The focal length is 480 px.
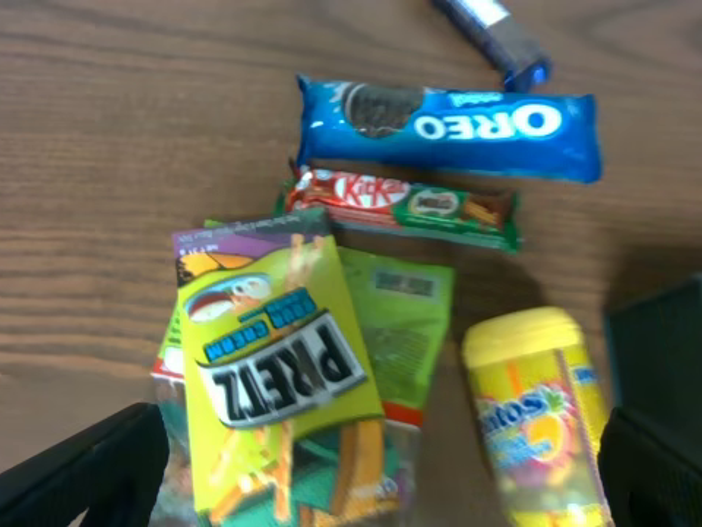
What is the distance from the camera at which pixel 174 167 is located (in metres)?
0.29

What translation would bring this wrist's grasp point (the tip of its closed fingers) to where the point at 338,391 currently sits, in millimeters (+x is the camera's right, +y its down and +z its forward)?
(-10, 21, 110)

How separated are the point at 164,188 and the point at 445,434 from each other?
0.690 ft

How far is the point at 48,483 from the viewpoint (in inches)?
2.63

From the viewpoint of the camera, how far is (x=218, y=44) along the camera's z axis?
1.046 feet

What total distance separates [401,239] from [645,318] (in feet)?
0.45

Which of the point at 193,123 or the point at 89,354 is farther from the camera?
the point at 193,123

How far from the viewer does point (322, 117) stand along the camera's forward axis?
0.26 metres

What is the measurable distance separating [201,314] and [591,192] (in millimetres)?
243

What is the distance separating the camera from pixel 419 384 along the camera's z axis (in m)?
0.24

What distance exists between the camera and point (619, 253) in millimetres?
281

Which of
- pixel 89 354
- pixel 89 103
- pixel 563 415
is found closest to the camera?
pixel 563 415

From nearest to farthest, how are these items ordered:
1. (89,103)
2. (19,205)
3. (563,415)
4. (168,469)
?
(563,415)
(168,469)
(19,205)
(89,103)

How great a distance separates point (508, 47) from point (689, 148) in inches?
5.61

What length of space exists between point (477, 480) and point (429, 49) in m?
0.27

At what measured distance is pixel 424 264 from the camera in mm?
274

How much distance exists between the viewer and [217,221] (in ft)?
0.91

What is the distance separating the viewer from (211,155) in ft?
0.96

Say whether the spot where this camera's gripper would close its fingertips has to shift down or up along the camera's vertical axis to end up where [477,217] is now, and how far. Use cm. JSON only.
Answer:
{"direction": "up", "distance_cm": 6.0}

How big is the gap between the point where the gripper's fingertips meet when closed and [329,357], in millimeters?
119

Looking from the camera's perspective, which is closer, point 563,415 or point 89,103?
point 563,415

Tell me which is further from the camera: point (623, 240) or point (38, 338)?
point (623, 240)

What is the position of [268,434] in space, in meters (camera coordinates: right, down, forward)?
(-0.033, 0.070, 0.196)

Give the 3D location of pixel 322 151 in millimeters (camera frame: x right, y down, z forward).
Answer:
(-16, -63, 269)

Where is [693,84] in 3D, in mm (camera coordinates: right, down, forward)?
(247, -129, 325)

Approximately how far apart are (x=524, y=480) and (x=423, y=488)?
5.8cm

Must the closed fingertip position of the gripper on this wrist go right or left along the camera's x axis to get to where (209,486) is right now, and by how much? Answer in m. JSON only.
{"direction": "left", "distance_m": 0.059}
